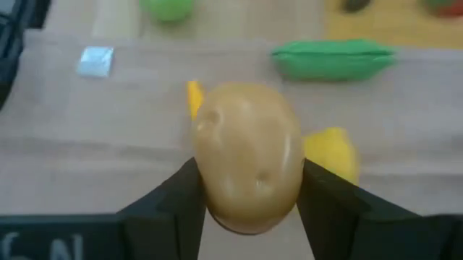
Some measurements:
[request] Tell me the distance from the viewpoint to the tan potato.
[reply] 8.2 centimetres
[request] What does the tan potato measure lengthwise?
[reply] 5.6 centimetres
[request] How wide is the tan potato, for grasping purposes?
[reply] 3.9 centimetres
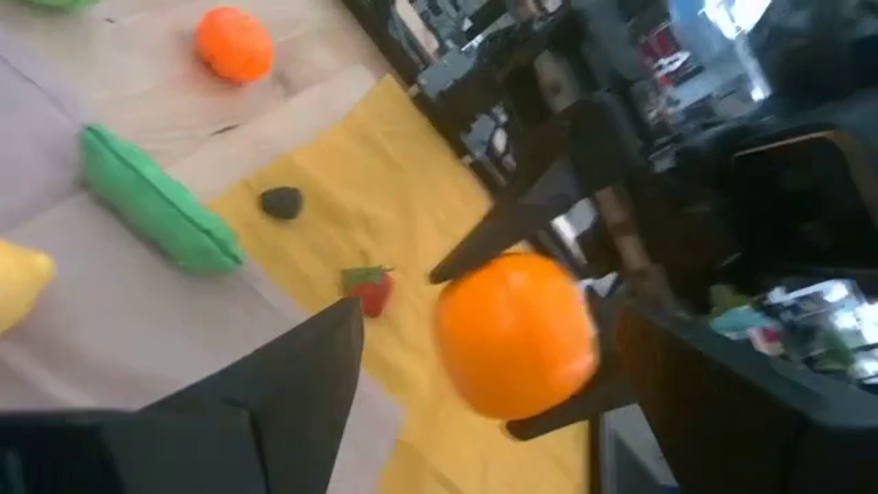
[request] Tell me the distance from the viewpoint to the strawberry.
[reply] 32.1 centimetres
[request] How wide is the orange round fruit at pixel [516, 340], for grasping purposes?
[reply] 4.8 centimetres
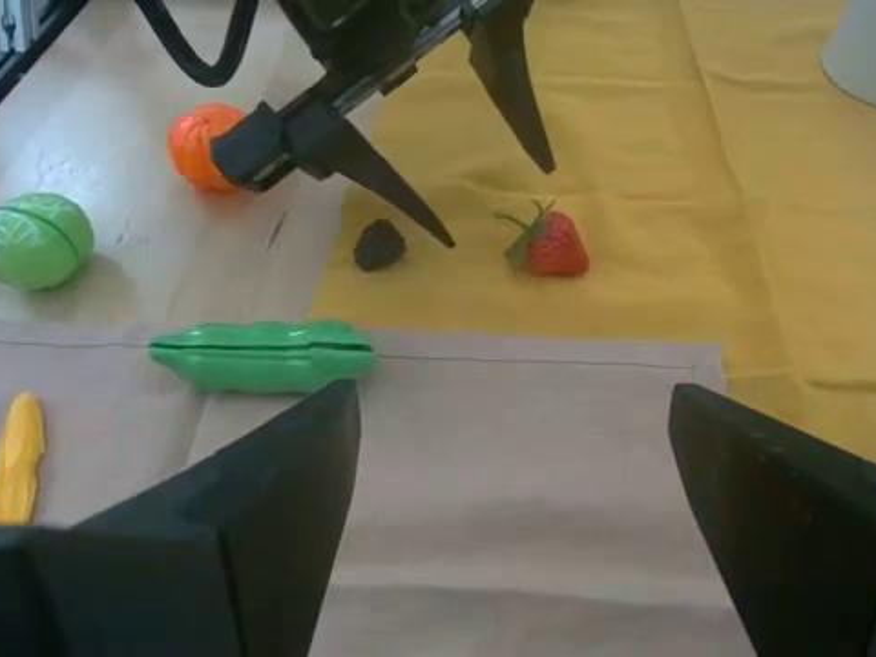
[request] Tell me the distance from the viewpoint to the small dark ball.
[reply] 30.1 centimetres
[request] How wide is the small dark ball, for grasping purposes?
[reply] 2.7 centimetres
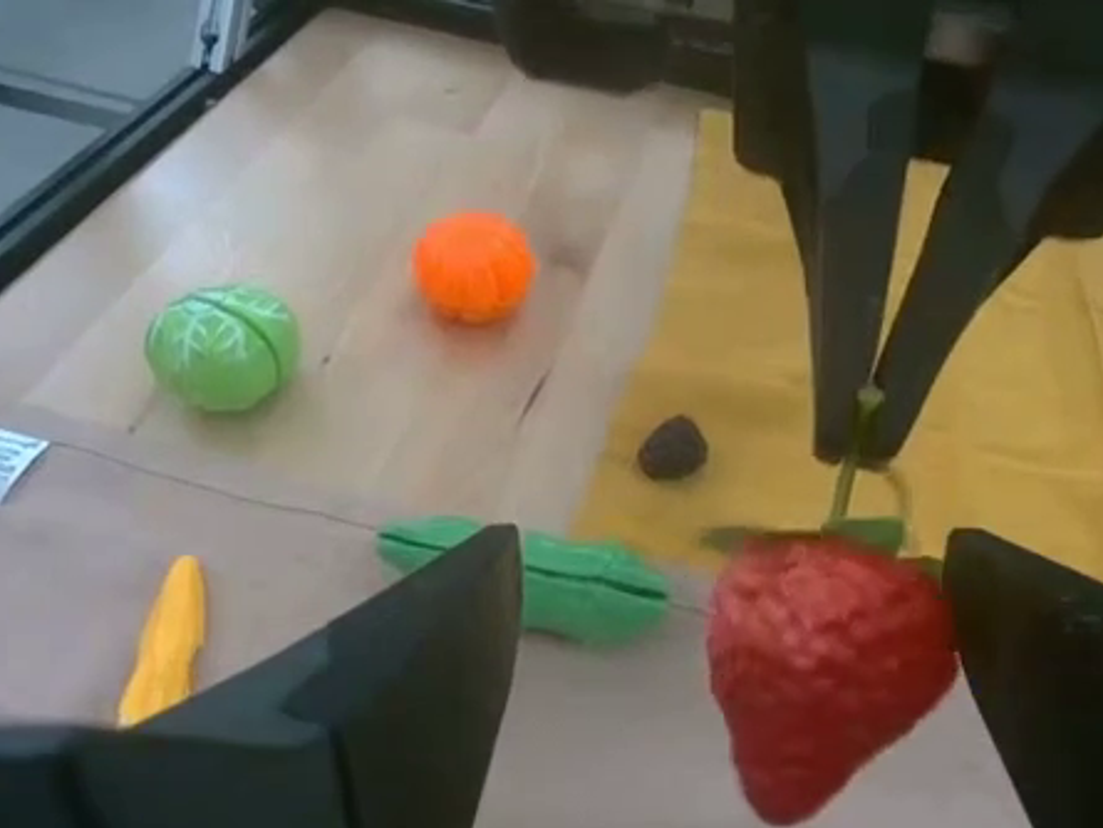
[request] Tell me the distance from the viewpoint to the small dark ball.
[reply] 31.4 centimetres
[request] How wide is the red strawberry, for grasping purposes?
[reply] 2.9 centimetres
